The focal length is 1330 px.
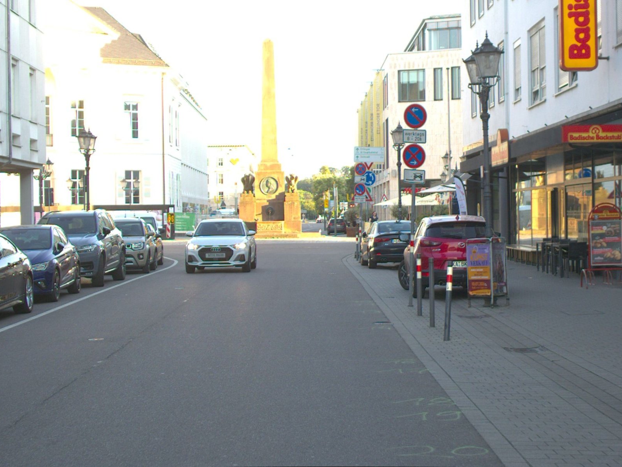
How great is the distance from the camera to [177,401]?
11282 millimetres

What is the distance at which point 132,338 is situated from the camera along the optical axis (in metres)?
16.8

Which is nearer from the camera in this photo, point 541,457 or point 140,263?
point 541,457

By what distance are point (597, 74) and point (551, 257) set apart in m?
5.02

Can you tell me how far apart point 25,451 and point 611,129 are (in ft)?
62.9

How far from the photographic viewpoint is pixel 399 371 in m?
13.3

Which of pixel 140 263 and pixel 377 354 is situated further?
pixel 140 263

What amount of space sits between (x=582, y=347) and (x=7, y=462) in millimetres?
8936

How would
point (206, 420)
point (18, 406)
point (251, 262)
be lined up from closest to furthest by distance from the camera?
point (206, 420) < point (18, 406) < point (251, 262)

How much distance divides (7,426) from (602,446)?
429 centimetres

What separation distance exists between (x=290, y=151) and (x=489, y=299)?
54.7 meters

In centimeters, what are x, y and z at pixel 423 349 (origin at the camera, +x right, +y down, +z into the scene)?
(131, 135, 1559)

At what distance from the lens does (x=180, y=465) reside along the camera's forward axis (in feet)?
27.2

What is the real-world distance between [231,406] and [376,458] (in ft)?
8.59

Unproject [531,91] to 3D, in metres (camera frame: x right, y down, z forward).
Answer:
(6.95, -4.44, 41.91)

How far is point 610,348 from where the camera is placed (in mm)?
15657

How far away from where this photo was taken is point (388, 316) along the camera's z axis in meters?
20.5

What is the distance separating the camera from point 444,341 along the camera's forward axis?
54.6 ft

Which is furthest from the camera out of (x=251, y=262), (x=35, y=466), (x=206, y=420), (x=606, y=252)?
(x=251, y=262)

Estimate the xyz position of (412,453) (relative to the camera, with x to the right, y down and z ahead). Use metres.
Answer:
(0.66, 1.42, 8.69)

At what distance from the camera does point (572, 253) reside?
100ft

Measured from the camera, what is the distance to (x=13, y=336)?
17.6m

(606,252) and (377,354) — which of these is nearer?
(377,354)
